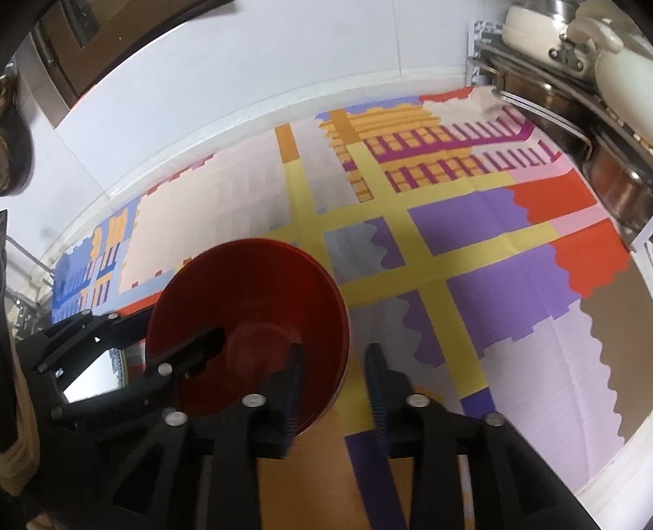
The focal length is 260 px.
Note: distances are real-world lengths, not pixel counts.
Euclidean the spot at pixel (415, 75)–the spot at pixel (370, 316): 40.8 centimetres
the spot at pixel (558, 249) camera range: 18.8 centimetres
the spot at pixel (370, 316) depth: 20.0 centimetres
